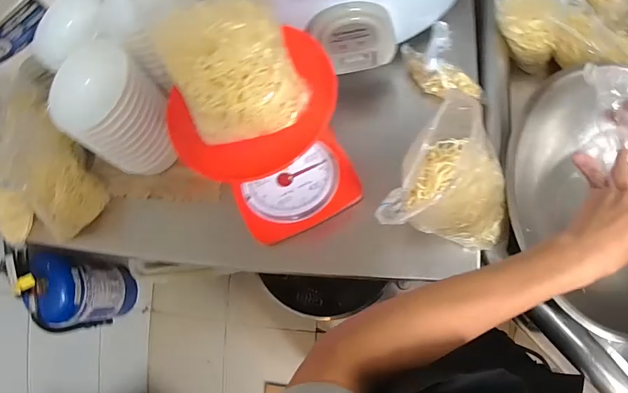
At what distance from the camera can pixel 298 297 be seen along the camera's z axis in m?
1.051

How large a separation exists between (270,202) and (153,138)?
0.163 meters

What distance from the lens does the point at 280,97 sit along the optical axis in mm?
355

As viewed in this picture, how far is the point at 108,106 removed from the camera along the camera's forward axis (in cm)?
39.9

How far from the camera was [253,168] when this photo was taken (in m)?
0.375

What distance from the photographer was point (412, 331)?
0.285 m

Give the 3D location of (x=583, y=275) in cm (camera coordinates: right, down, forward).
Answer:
(19.9, 6.0, 27.3)

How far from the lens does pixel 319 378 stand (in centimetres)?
28.2

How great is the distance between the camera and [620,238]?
0.271 m

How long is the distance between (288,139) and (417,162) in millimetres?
115

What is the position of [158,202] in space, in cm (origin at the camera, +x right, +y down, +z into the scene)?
(-21.2, 0.8, 55.8)

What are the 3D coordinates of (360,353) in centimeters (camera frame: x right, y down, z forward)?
(3.0, 10.9, 28.3)

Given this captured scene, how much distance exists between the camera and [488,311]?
11.16 inches

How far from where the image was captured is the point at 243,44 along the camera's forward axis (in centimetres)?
31.1
